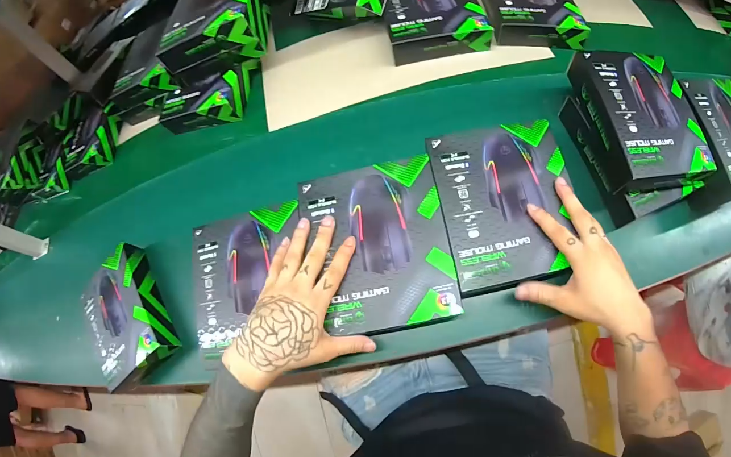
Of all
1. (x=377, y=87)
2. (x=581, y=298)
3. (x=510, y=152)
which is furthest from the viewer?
(x=377, y=87)

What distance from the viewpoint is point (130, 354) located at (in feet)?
1.284

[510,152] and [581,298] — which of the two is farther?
[510,152]

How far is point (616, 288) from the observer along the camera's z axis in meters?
0.277

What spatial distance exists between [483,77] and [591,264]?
31.8cm

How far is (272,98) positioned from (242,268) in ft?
0.951

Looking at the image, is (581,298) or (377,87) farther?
(377,87)

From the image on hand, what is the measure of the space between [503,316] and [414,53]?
1.290 feet

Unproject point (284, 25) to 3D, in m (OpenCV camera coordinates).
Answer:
(-0.170, -0.402, 0.596)

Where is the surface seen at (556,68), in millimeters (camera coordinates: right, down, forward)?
(294, -261, 451)

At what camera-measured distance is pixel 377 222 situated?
38.1 centimetres

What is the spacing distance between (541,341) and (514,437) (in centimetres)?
23.6

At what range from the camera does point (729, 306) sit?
1.331ft

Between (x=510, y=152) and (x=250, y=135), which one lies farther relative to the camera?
(x=250, y=135)

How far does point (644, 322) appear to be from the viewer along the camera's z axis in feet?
0.861

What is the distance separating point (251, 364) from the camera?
0.964ft

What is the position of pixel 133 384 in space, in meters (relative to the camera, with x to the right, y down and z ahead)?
(-0.382, 0.238, 0.427)

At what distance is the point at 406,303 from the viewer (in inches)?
13.78

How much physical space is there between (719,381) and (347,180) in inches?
38.64

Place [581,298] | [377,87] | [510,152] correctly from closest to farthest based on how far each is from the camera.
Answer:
1. [581,298]
2. [510,152]
3. [377,87]

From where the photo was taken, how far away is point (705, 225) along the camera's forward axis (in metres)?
0.331

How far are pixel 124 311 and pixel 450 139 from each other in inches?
19.93

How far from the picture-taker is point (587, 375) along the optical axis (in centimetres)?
90.8
